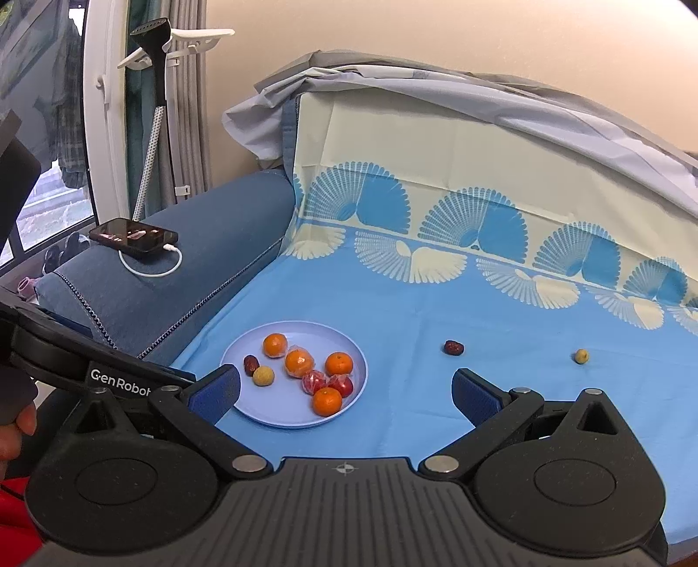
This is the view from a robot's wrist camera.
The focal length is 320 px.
depth to the grey sheet at (436, 92): 635 millimeters
distance from camera to the garment steamer at (160, 93): 667 millimeters
Euclidean distance the grey sheet at (436, 92) to the garment steamer at (160, 93): 729 millimeters
camera-to-spot at (494, 293) distance: 647 millimeters
the spot at (261, 67) z-depth: 877 millimeters
the spot at (298, 296) or the spot at (411, 152) farther away: The spot at (411, 152)
